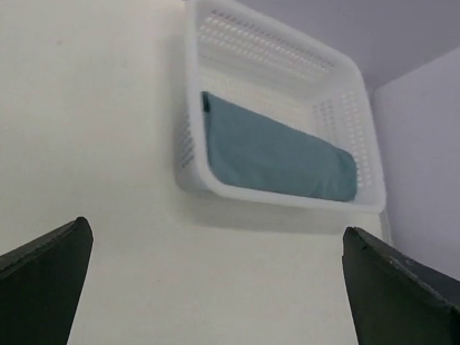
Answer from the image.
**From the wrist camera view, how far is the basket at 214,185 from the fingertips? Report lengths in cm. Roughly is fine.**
The gap is 33cm.

